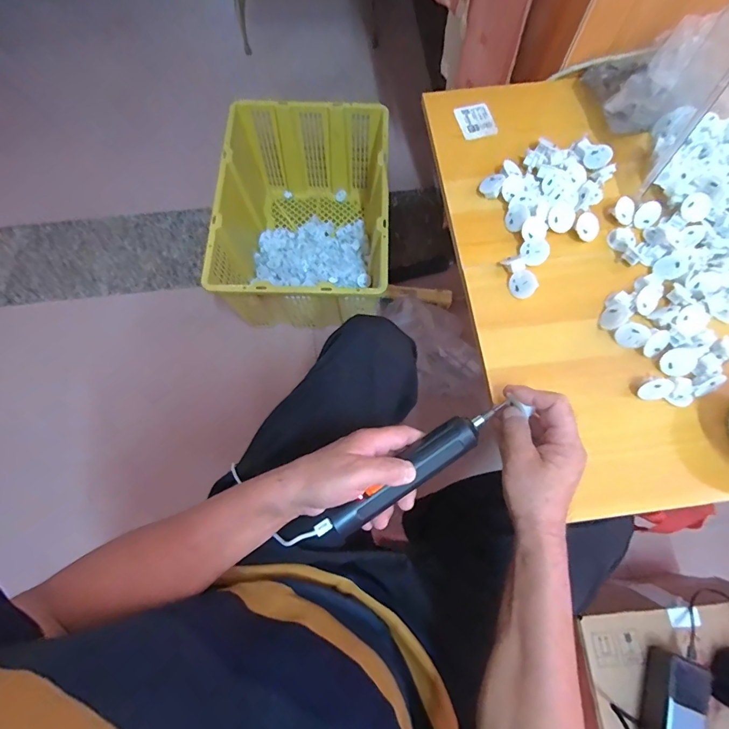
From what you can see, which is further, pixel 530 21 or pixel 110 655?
pixel 530 21

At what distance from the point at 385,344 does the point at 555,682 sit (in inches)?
12.90

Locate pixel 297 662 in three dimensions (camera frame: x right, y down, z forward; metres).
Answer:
(-0.051, 0.228, 0.316)

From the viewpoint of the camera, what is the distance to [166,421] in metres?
1.231

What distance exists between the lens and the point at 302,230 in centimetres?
107.2

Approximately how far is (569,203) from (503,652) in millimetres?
497

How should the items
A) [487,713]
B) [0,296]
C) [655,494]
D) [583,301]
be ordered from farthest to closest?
1. [0,296]
2. [583,301]
3. [655,494]
4. [487,713]

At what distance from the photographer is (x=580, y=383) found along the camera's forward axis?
0.460m

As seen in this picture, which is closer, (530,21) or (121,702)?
(121,702)

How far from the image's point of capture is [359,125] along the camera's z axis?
972 millimetres

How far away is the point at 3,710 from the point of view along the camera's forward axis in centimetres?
19.9

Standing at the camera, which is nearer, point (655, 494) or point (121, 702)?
point (121, 702)

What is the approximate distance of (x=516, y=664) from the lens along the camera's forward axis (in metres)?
0.328

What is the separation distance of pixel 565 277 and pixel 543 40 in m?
0.427

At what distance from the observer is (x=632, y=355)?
46.8 cm

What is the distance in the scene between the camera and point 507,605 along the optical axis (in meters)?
0.357

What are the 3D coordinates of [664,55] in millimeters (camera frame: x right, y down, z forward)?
(391, -403, 539)

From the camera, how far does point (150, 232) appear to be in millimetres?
1073

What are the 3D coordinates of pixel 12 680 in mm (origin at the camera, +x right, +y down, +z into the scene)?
(-185, 166, 217)

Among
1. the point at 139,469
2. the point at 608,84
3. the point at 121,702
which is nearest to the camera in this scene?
the point at 121,702

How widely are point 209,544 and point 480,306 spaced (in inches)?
14.68

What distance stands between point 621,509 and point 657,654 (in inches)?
14.83

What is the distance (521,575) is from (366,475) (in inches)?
6.24
